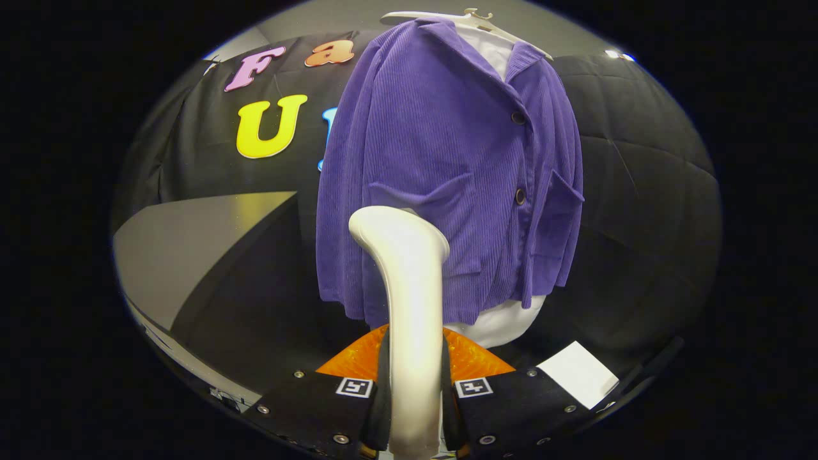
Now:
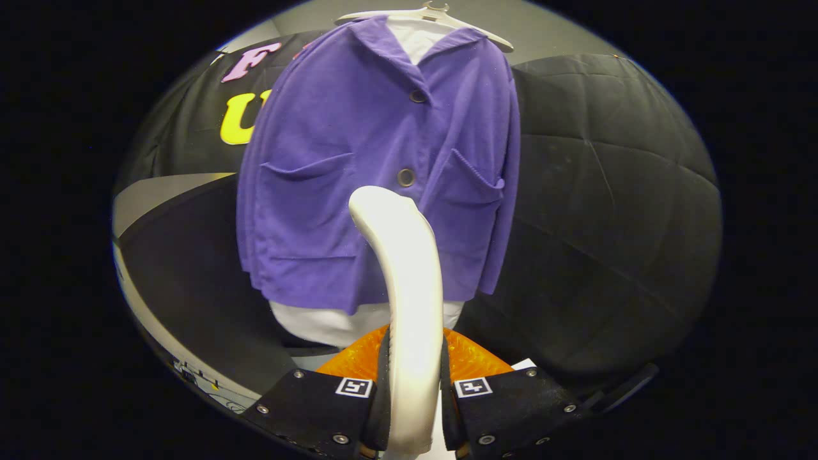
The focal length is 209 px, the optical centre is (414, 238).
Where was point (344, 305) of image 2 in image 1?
[466, 317]
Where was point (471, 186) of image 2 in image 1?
[564, 201]
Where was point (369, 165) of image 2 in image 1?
[487, 186]
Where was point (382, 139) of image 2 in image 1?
[497, 160]
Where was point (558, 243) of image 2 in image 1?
[594, 234]
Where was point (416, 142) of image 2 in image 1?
[525, 164]
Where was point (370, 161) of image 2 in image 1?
[488, 182]
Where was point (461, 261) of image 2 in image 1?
[550, 262]
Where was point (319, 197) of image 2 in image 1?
[443, 217]
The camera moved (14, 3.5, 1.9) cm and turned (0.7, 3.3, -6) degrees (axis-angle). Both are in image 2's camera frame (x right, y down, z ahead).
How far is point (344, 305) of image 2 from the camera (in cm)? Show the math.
In image 1: (466, 317)
Lens distortion: too large to triangulate
Depth by eye ≈ 27.2 cm
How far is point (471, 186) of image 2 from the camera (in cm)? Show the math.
In image 1: (564, 201)
Lens distortion: too large to triangulate
Depth by eye ≈ 24.2 cm
